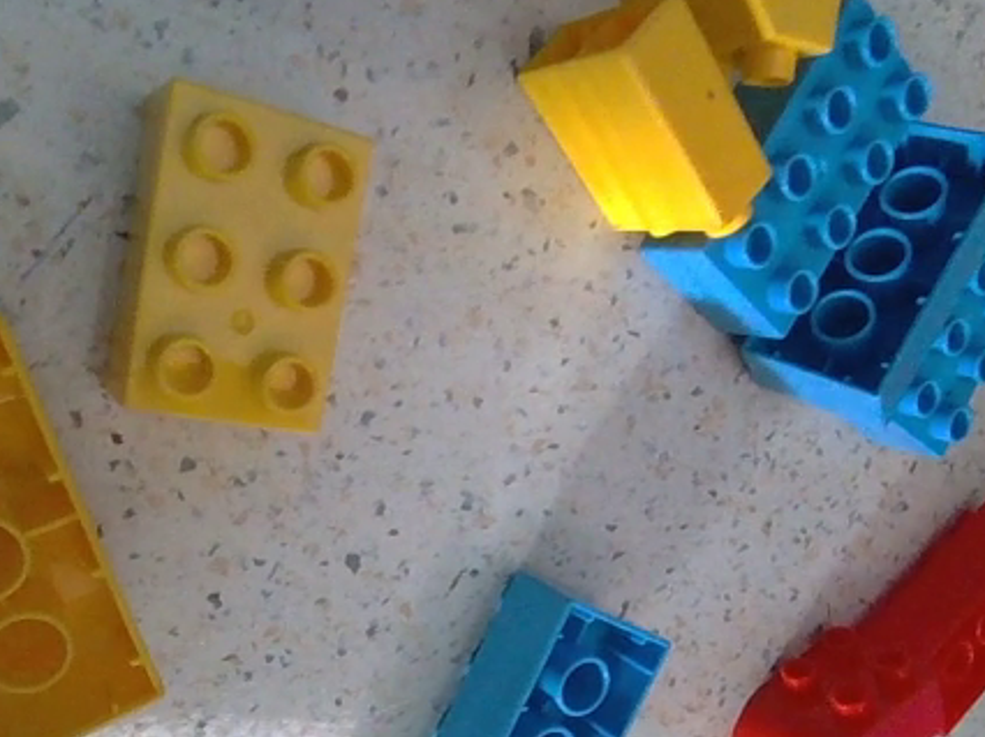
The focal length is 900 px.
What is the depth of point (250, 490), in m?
0.165
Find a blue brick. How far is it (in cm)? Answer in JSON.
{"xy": [893, 352], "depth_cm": 19.1}
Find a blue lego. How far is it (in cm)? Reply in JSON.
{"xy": [558, 678], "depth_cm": 18.3}
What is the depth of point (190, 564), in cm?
16.3
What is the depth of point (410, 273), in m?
0.169
